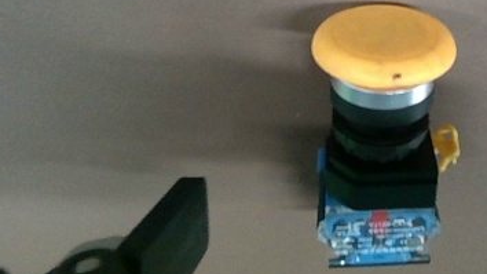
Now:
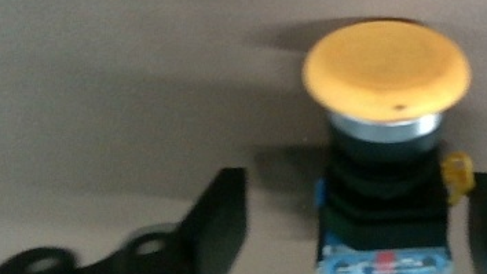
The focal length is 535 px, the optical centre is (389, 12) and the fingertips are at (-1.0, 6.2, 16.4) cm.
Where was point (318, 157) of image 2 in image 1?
[316, 132]
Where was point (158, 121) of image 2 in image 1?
[165, 99]
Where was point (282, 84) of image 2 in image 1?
[280, 64]
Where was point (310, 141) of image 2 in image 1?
[304, 119]
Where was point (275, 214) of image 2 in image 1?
[278, 184]
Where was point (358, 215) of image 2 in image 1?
[356, 177]
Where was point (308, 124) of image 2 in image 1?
[304, 103]
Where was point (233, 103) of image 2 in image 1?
[235, 82]
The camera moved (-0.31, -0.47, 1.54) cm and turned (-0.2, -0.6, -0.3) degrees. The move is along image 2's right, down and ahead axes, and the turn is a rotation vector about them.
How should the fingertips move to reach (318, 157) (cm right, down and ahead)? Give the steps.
Same point in image 1: (316, 132)
Lens distortion: small
Without the rotation = (316, 132) rotated by (0.2, 0.6, 0.3) degrees = (321, 130)
Parallax in y = 130 - 157 = -27 px
Pixels from centre = 130 - 12 = 118 px
Depth = (focal length * move down - pixels from centre * move ahead) / parallax = (535 * (-0.47) - 118 * 1.54) / (-27) = (-251.45 - 181.72) / (-27) = -433.17 / (-27) = 16.0 cm
Right of the camera = (x - centre x) * depth / focal length = (318 - 389) * 16.0 / 535 = -2.1 cm
Down from the camera = (y - centre y) * depth / focal length = (157 - 12) * 16.0 / 535 = 4.3 cm
Offset = (right, down, depth) - fingertips = (-2.1, 4.3, 16.0) - (-1.0, 6.2, 16.4) = (-1.1, -1.9, -0.4) cm
Is that point where the fingertips would close? no
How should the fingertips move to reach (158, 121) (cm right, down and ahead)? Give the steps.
Same point in image 1: (165, 99)
Lens distortion: small
Without the rotation = (165, 99) rotated by (0.2, 0.6, 0.3) degrees = (171, 96)
Parallax in y = 96 - 121 = -25 px
Pixels from centre = 96 - 12 = 84 px
Depth = (focal length * move down - pixels from centre * move ahead) / parallax = (535 * (-0.47) - 84 * 1.54) / (-25) = (-251.45 - 129.36) / (-25) = -380.81 / (-25) = 15.2 cm
Right of the camera = (x - centre x) * depth / focal length = (158 - 389) * 15.2 / 535 = -6.6 cm
Down from the camera = (y - centre y) * depth / focal length = (121 - 12) * 15.2 / 535 = 3.1 cm
Offset = (right, down, depth) - fingertips = (-6.6, 3.1, 15.2) - (-1.0, 6.2, 16.4) = (-5.6, -3.1, -1.2) cm
Is that point where the fingertips would close? no
